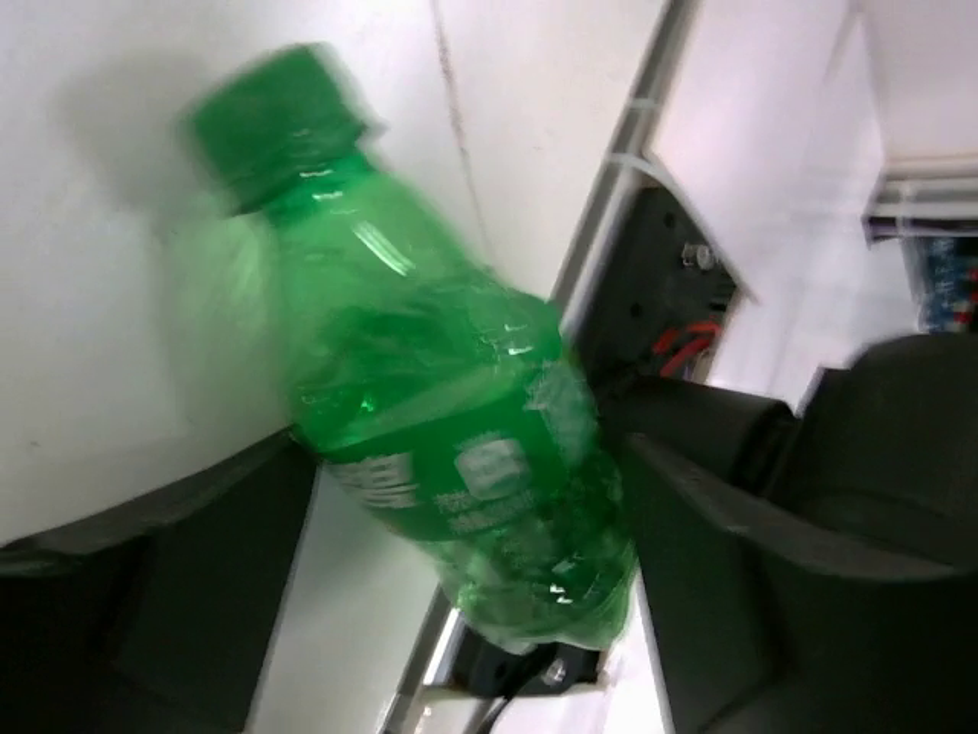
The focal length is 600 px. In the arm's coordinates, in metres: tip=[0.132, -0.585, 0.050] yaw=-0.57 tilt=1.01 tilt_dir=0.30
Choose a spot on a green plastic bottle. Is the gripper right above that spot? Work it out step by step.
Green plastic bottle: pixel (436, 386)
Going straight down, the gripper lands at: (393, 418)
Gap right in the picture ≈ -0.031 m (measured parallel to the ground, though from here the point appears right of the landing spot)
Gap up in the picture ≈ 0.022 m
Picture right, in the arm's axes = (cos(yaw), sin(yaw)) = (cos(-0.57), sin(-0.57)) = (0.842, -0.540)
Picture up, in the arm's axes = (-sin(yaw), cos(yaw)) = (0.540, 0.842)
Move = gap right × picture right + gap up × picture up = -0.031 × (0.842, -0.540) + 0.022 × (0.540, 0.842) = (-0.014, 0.035) m
New position = tip + move = (0.132, -0.585) + (-0.014, 0.035) = (0.118, -0.550) m
Distance to move = √((-0.014)² + 0.035²) = 0.038 m
Lined up (within 0.02 m)? 0.038 ≥ 0.02, so no
